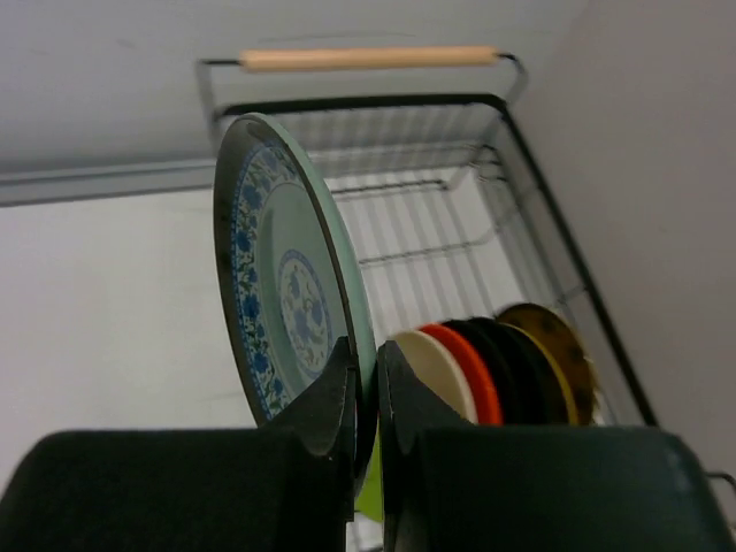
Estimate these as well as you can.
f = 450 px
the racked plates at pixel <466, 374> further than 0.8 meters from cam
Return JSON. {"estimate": false}
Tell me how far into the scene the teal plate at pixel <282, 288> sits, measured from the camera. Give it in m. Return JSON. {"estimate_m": 0.200}
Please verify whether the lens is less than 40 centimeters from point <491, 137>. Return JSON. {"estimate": false}
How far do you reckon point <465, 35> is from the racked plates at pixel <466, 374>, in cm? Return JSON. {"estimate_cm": 38.9}
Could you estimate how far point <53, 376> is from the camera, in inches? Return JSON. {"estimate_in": 16.8}
